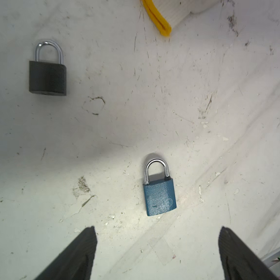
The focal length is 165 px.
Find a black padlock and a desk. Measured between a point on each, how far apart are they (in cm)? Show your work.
Black padlock: pixel (47, 77), depth ≈ 16.5 cm
Desk: pixel (5, 152), depth ≈ 16.7 cm
Gap across the image ≈ 8.3 cm
Depth gap = 16.7 - 16.5 = 0.2 cm
Total distance = √(gap across the image² + depth gap²) = √(8.3² + 0.2²) = 8.3 cm
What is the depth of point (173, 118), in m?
0.211
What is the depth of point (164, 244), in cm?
21.3
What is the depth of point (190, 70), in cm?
21.5
